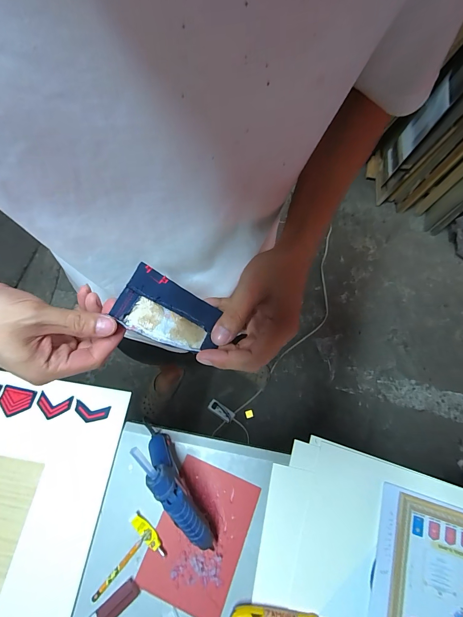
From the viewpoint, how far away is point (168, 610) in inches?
18.17

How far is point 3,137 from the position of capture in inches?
7.60

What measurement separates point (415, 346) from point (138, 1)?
4.862ft

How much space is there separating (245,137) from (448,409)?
143.6cm

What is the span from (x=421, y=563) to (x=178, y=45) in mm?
693

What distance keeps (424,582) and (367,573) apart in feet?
0.275

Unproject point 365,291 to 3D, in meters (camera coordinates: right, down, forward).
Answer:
(0.628, -0.079, 1.432)

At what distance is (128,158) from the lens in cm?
21.7

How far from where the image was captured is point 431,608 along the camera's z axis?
0.448 metres

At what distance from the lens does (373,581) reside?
46.5cm

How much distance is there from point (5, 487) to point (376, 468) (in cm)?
63.5

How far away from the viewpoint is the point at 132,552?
48.5cm

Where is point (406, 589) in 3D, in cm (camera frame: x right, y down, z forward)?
(26.4, 42.4, 45.9)

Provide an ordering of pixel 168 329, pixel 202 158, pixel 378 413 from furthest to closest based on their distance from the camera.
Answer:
pixel 378 413 > pixel 168 329 > pixel 202 158

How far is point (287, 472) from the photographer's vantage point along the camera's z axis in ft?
1.718

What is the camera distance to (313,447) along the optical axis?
53.7 cm

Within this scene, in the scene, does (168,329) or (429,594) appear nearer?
(168,329)

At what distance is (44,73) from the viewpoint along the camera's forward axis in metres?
0.163

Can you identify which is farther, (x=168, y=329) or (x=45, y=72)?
(x=168, y=329)

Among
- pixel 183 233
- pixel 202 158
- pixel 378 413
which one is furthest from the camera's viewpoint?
pixel 378 413

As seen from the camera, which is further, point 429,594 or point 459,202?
point 459,202

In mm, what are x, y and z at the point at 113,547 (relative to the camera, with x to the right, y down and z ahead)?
(-189, 382, 486)

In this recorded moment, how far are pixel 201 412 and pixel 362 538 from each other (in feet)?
2.739
